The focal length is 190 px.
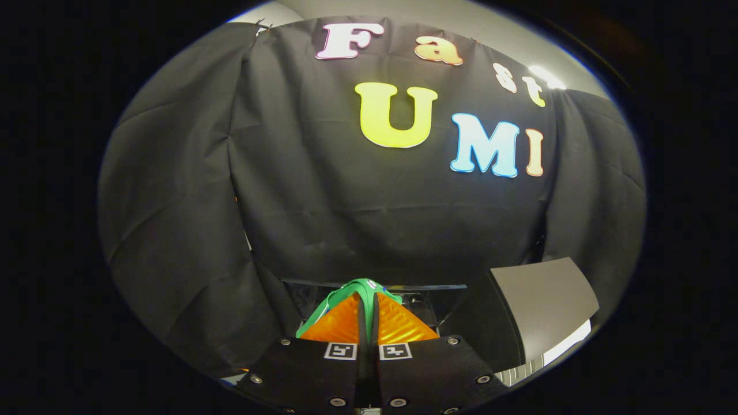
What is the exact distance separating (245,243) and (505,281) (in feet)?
2.728

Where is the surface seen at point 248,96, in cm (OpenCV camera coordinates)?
(-45.0, -49.2, 42.6)

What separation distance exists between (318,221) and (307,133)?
0.383 meters

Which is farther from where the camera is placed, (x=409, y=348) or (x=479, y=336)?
(x=479, y=336)

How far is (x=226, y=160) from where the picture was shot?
48.1 cm

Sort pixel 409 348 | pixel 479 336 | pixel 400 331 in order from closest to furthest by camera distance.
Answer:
pixel 409 348
pixel 400 331
pixel 479 336

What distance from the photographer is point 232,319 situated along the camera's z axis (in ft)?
1.626

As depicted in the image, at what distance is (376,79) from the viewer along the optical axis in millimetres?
545

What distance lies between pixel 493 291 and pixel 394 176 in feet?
1.850

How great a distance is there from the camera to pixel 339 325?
0.089 metres

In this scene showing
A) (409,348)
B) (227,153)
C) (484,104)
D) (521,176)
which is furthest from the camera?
(521,176)

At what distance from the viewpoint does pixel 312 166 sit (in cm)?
63.3

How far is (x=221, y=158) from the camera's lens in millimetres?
457

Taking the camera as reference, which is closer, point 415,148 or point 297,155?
point 297,155

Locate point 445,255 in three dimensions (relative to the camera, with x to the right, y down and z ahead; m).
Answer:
(0.358, 0.229, 0.869)

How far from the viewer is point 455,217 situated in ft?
2.600

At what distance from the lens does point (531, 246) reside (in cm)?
90.9

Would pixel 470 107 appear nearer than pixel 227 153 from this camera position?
No

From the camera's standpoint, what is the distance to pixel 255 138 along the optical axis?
508 millimetres

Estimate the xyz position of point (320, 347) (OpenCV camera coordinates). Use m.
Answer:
(-0.023, 0.067, 0.061)

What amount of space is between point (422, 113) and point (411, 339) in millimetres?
786

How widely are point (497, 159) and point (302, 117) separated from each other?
33.09 inches

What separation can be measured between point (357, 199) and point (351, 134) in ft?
0.932
